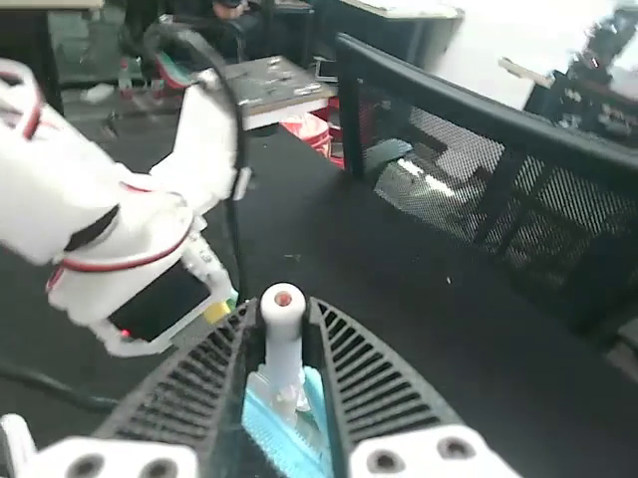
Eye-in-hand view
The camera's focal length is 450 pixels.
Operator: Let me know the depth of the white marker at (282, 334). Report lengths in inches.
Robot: 4.8 in
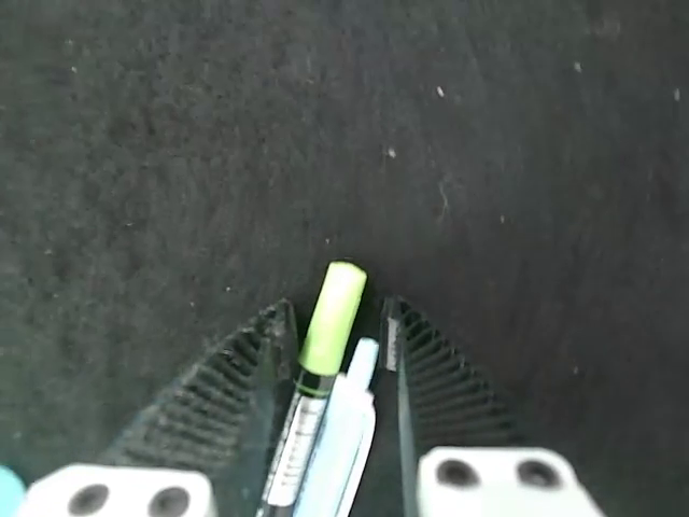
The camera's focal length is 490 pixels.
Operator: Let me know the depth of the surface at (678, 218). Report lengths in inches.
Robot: 4.8 in
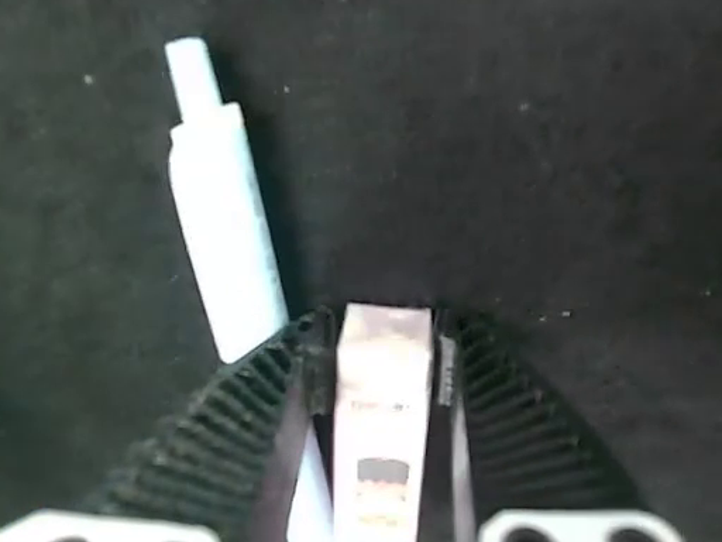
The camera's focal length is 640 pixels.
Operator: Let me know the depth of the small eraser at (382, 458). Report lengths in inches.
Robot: 4.9 in
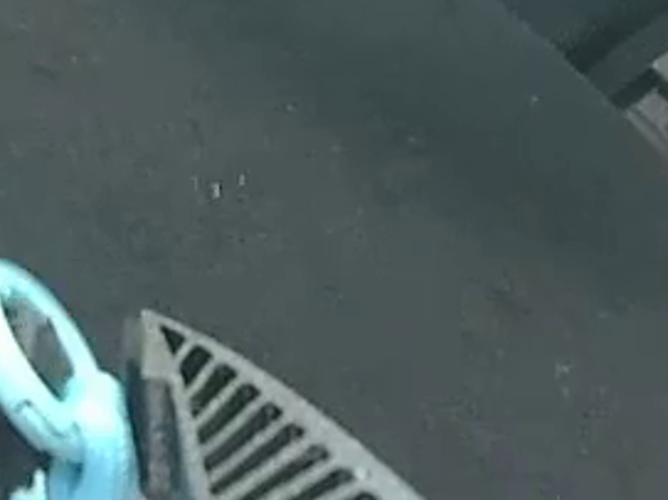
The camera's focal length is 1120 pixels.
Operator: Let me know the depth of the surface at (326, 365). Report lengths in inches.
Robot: 14.6 in
